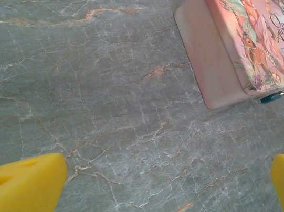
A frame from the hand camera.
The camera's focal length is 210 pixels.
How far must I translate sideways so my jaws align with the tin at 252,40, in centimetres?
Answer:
Right by 11.1 cm
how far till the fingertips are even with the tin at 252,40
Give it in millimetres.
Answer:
205 mm
